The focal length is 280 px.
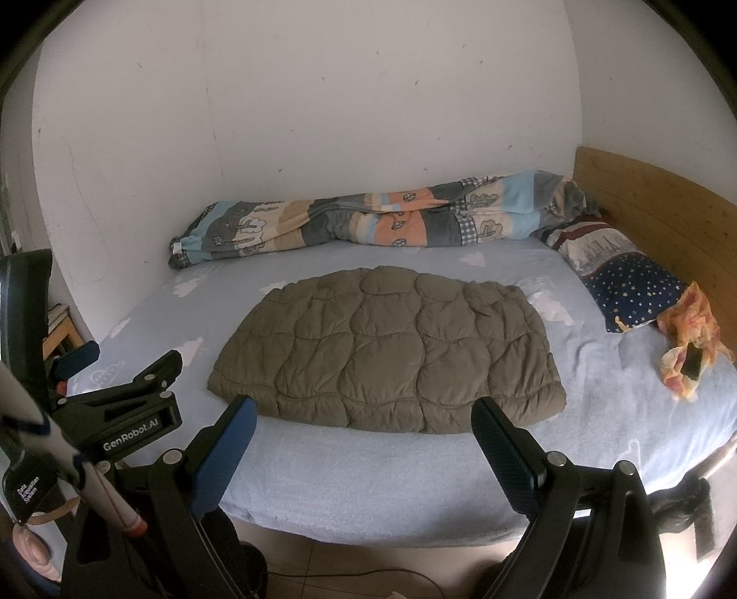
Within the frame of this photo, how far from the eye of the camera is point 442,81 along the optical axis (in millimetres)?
938

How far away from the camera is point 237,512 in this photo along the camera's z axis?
12.79 inches

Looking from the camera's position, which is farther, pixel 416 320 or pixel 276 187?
pixel 276 187

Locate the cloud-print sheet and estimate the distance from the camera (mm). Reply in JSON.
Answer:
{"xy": [599, 392], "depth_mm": 352}

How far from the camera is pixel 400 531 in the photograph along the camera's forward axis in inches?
11.11

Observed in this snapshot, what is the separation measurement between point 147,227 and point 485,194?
1328 mm

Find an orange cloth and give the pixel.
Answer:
(693, 337)

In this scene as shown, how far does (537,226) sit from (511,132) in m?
0.62

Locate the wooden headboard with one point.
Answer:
(654, 217)

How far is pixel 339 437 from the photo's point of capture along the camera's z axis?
0.38 meters

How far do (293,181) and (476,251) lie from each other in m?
1.00

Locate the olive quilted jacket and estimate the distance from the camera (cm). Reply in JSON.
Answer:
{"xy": [387, 350], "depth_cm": 37.7}

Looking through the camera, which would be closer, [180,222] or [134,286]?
[134,286]

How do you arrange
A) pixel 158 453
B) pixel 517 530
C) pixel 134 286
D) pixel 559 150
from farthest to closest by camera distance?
pixel 559 150 > pixel 134 286 > pixel 158 453 > pixel 517 530

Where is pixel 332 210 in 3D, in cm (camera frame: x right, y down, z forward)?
(-11.0, -37.7, 96.4)

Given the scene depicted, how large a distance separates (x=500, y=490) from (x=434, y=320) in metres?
0.27

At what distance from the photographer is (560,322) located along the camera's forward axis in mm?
519

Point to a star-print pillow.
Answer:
(636, 290)

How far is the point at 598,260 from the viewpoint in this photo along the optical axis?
2.125ft

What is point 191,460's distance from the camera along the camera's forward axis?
70 mm

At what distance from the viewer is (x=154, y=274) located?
3.045 ft

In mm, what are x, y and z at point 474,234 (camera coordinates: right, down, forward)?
(374, -275, 875)
